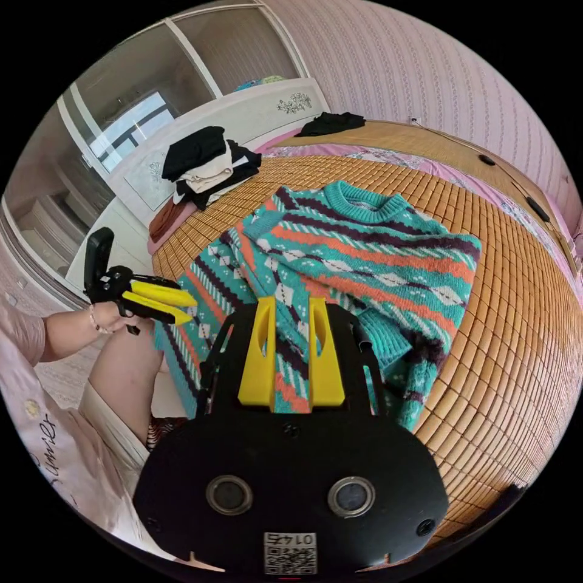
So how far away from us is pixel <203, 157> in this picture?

~0.469m

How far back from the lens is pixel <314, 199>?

~0.403m

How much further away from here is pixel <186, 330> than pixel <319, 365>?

~0.257m

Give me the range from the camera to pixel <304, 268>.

~0.276m

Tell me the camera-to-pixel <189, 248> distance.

~0.543m

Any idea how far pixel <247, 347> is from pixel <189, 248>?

~0.617m

